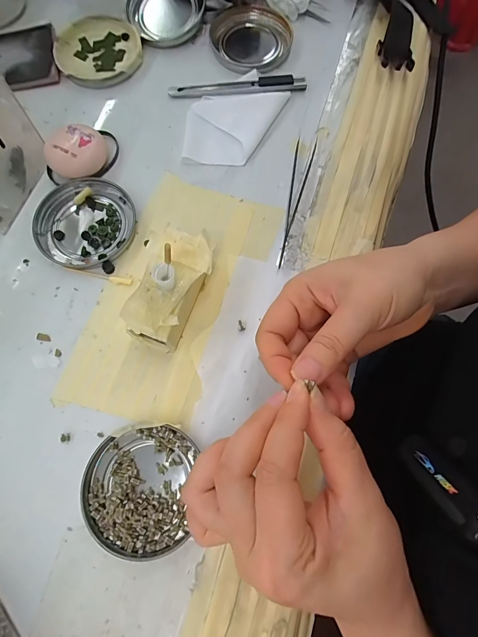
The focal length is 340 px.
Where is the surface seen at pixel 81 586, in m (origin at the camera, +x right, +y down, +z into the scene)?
(-0.098, 0.167, 0.211)

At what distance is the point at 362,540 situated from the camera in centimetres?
15.2

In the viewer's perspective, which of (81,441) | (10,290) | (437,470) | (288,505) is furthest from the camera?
(10,290)

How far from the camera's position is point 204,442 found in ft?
0.766

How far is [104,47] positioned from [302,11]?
198 millimetres

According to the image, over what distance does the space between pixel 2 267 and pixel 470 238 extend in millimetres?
355

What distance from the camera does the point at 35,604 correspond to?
0.209 meters

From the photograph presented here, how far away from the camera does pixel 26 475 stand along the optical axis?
0.230 m

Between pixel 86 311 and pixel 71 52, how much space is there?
0.877 feet

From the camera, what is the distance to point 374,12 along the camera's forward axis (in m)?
0.343

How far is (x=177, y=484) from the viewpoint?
22.8 centimetres

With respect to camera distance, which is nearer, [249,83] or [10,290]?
[10,290]

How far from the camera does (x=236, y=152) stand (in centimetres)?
29.7

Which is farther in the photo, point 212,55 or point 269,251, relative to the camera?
point 212,55

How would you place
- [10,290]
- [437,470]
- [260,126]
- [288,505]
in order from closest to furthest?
1. [288,505]
2. [437,470]
3. [10,290]
4. [260,126]

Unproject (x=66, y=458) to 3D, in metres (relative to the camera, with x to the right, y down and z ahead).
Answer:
(-0.118, 0.096, 0.232)

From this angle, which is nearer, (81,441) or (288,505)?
(288,505)

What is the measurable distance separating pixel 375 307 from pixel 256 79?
261 mm

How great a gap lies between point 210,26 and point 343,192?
0.222 meters

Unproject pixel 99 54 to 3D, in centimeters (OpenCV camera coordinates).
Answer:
(-13.5, -25.7, 33.0)

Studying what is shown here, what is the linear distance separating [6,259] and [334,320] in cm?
25.7

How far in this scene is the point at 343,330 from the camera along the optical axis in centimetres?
18.0

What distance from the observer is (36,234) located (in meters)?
0.274
